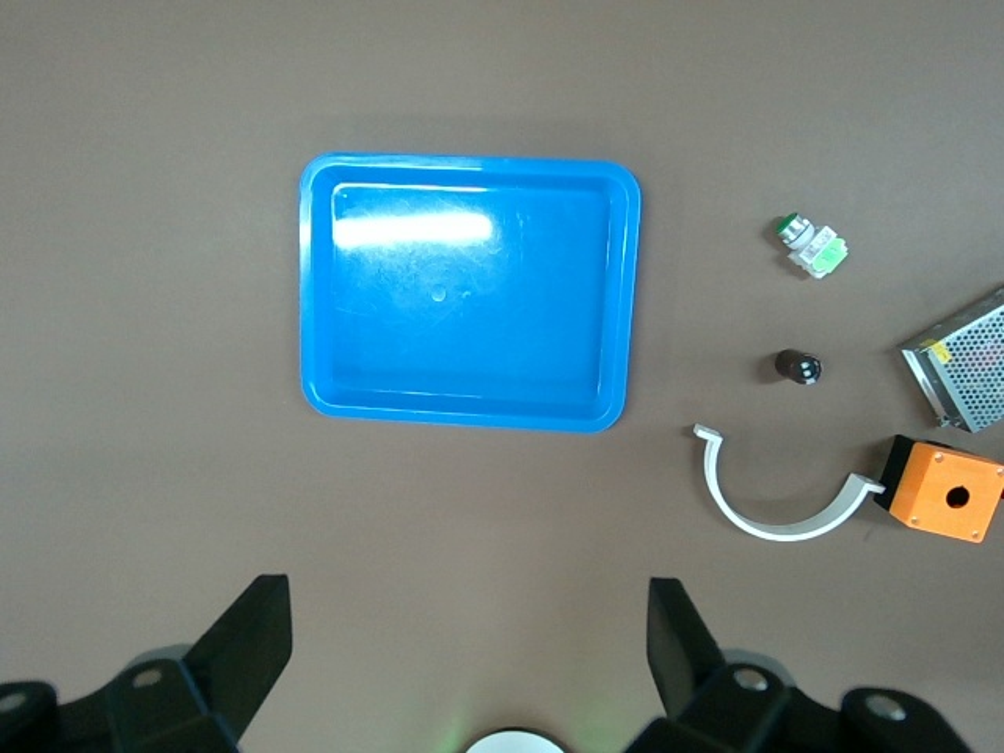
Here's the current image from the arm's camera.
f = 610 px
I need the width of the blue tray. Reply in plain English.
My estimate is 33.1 cm.
